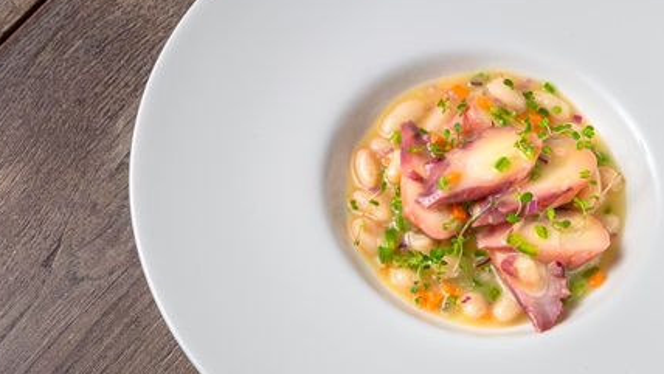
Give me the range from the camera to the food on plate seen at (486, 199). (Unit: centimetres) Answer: 57.4 cm
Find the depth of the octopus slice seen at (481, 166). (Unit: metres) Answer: 0.570 m
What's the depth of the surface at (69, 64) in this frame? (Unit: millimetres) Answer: 639 mm
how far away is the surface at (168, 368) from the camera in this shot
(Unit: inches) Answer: 23.4 in
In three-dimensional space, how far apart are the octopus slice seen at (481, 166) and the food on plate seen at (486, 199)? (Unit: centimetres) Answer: 1.4 cm
